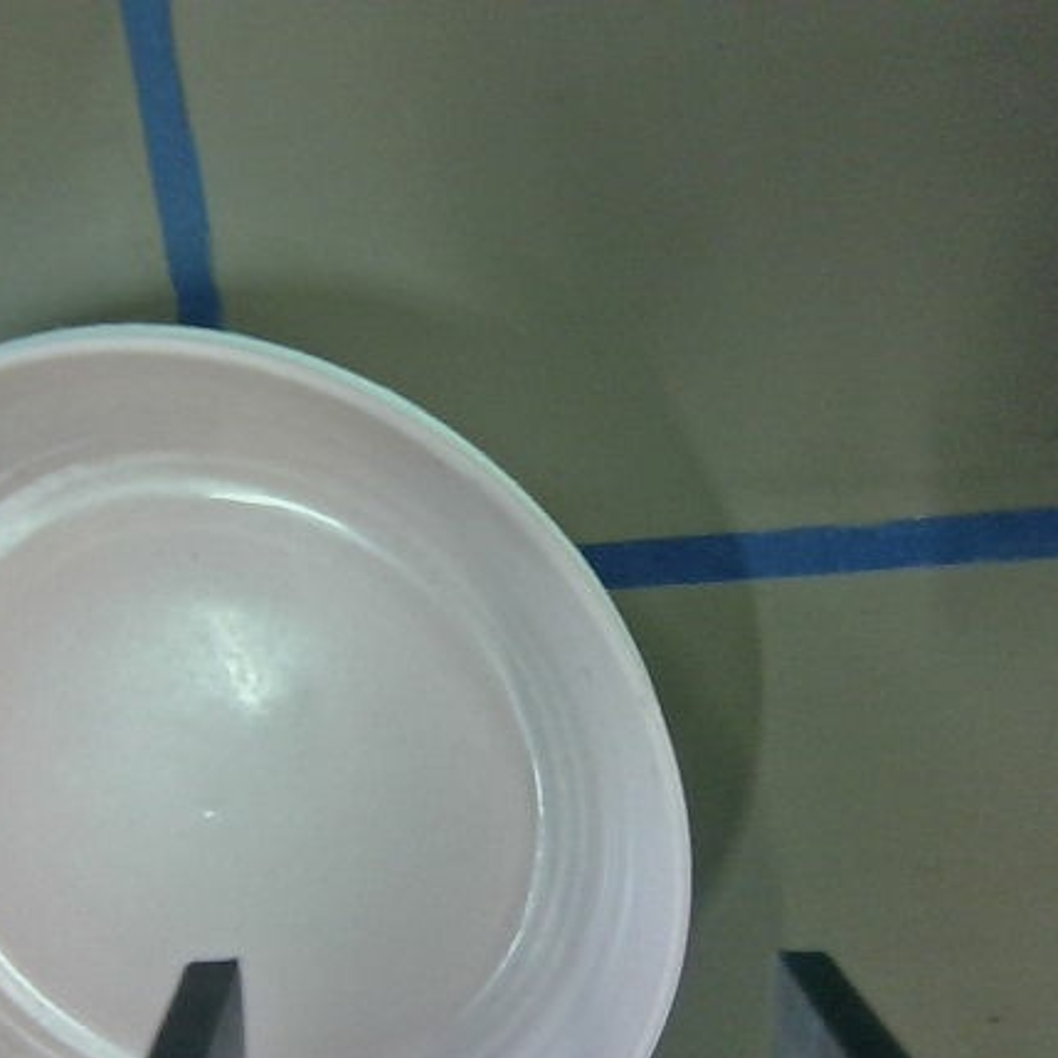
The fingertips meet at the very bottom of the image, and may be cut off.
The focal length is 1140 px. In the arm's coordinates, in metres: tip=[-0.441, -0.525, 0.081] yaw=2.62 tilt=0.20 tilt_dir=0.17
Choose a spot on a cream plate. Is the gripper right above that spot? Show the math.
Cream plate: at (151, 654)
Spot straight below the gripper: (535, 780)
Error right in the picture ≈ -0.083 m
Error up in the picture ≈ 0.025 m
Picture right, in the arm's axes = (cos(yaw), sin(yaw)) = (cos(2.62), sin(2.62)) = (-0.867, 0.498)
Picture up, in the arm's axes = (-sin(yaw), cos(yaw)) = (-0.498, -0.867)
Move = error right * picture right + error up * picture up = -0.083 * (-0.867, 0.498) + 0.025 * (-0.498, -0.867) = (0.060, -0.063) m
Goal = tip + move = (-0.441, -0.525) + (0.060, -0.063) = (-0.381, -0.588) m
Length of the move = sqrt(0.060^2 + (-0.063)^2) = 0.087 m
Lined up (within 0.02 m)? 0.087 >= 0.02, so no
